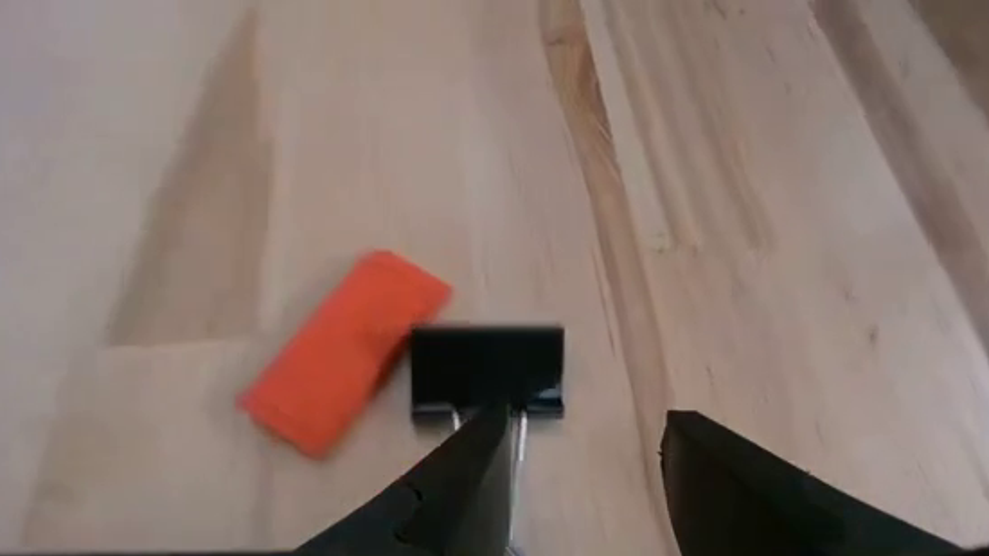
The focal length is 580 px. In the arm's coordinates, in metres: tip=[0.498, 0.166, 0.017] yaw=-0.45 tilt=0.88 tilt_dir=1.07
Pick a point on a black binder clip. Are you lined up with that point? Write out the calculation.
Black binder clip: pixel (488, 367)
Going straight down, the gripper lands at: (583, 451)
Gap right in the picture ≈ -0.021 m
Gap up in the picture ≈ 0.013 m
Picture right, in the arm's axes = (cos(yaw), sin(yaw)) = (cos(-0.45), sin(-0.45)) = (0.900, -0.435)
Picture up, in the arm's axes = (-sin(yaw), cos(yaw)) = (0.435, 0.900)
Move = gap right · picture right + gap up · picture up = -0.021 · (0.900, -0.435) + 0.013 · (0.435, 0.900) = (-0.013, 0.021) m
Target = tip + move = (0.498, 0.166) + (-0.013, 0.021) = (0.485, 0.187) m
Distance to move = √((-0.013)² + 0.021²) = 0.025 m
Lined up (within 0.02 m)? 0.025 ≥ 0.02, so no
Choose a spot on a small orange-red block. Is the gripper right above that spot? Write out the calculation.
Small orange-red block: pixel (344, 376)
Going straight down, the gripper lands at: (583, 451)
Gap right in the picture ≈ -0.051 m
Gap up in the picture ≈ 0.011 m
Picture right, in the arm's axes = (cos(yaw), sin(yaw)) = (cos(-0.45), sin(-0.45)) = (0.900, -0.435)
Picture up, in the arm's axes = (-sin(yaw), cos(yaw)) = (0.435, 0.900)
Move = gap right · picture right + gap up · picture up = -0.051 · (0.900, -0.435) + 0.011 · (0.435, 0.900) = (-0.041, 0.032) m
Target = tip + move = (0.498, 0.166) + (-0.041, 0.032) = (0.457, 0.198) m
Distance to move = √((-0.041)² + 0.032²) = 0.052 m
Lined up (within 0.02 m)? 0.052 ≥ 0.02, so no
